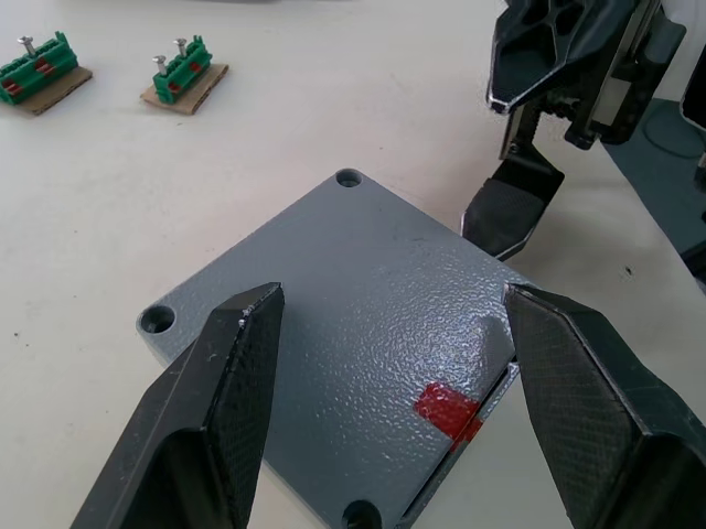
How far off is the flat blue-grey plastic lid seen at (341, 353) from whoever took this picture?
Seen from the camera, the flat blue-grey plastic lid seen at (341, 353) lies at a depth of 10.0 centimeters.
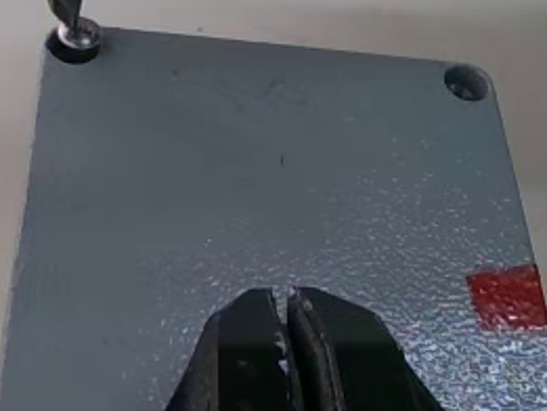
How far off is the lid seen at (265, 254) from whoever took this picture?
Seen from the camera, the lid seen at (265, 254) lies at a depth of 10.8 centimeters.
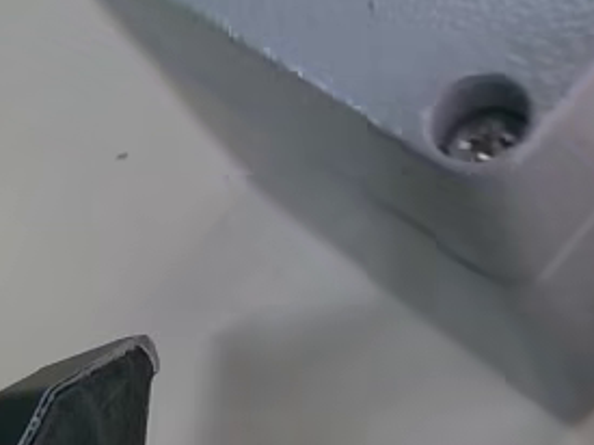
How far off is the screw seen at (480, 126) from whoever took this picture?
Seen from the camera, the screw seen at (480, 126) lies at a depth of 6.1 centimeters.
